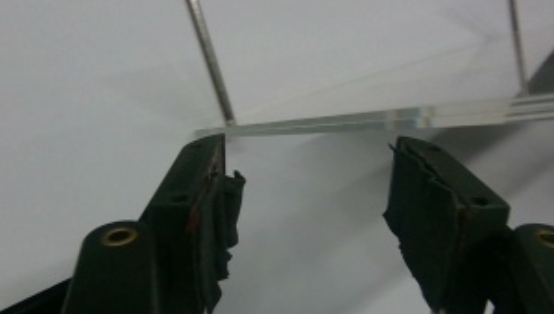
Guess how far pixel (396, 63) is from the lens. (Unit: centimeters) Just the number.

30.8

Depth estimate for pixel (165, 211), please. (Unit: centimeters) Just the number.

7.3

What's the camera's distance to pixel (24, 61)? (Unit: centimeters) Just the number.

22.6

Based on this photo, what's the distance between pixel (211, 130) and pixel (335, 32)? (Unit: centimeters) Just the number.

16.0

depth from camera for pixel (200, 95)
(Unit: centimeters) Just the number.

23.7

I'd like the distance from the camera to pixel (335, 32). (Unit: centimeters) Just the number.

32.2

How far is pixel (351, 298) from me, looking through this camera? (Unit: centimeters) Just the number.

16.8

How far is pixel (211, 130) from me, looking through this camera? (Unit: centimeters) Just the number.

21.5

